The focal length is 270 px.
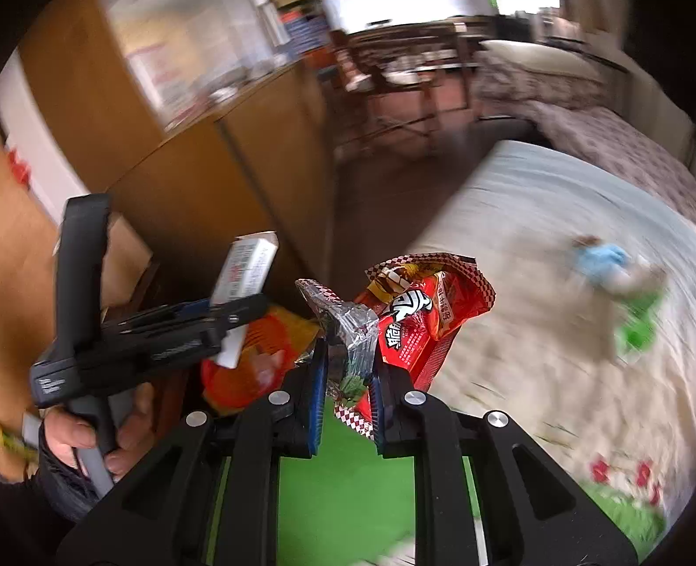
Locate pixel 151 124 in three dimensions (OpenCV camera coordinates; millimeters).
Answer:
(-437, -349, 402)

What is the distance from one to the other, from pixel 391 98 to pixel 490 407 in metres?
2.707

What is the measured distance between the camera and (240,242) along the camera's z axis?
0.715ft

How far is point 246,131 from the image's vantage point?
20.45 inches

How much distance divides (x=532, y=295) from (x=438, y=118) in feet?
6.218

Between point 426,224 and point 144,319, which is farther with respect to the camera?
point 426,224

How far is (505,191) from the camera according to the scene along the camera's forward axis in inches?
12.05

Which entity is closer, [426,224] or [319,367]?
[319,367]

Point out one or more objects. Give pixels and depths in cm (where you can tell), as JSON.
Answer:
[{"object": "blue mask", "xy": [604, 256]}, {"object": "red snack wrapper", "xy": [417, 322], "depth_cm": 13.8}, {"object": "green wrapper", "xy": [636, 330]}]

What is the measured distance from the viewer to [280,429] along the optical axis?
0.068m

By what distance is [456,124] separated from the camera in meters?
1.491

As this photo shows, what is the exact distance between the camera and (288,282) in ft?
2.739

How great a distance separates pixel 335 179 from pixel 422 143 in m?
0.592

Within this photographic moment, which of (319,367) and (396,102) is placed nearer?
(319,367)

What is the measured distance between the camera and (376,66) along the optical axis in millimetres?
969

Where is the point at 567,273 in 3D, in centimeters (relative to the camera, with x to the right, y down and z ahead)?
(22.8, -0.9, 21.2)

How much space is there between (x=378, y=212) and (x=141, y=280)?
972 mm

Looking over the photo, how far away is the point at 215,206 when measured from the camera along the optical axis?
0.598 m
